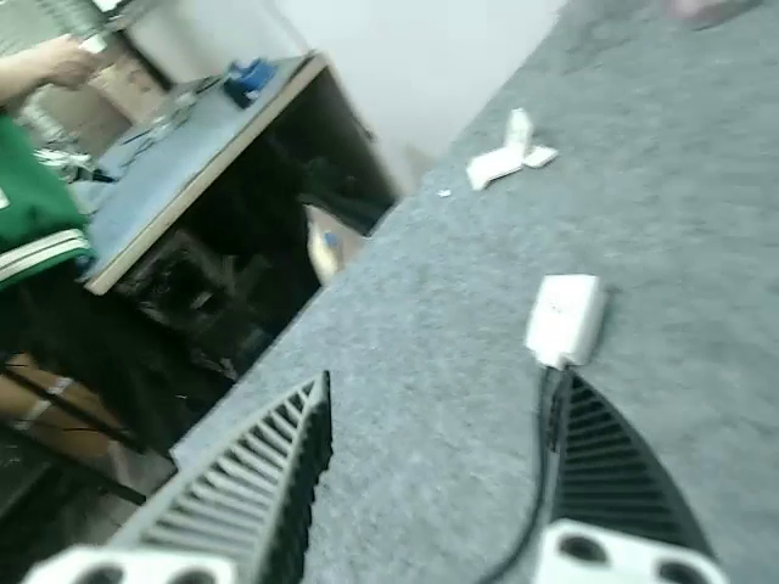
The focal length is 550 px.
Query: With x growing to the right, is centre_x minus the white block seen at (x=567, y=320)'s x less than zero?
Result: yes
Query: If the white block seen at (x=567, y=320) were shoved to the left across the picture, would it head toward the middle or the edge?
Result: the middle
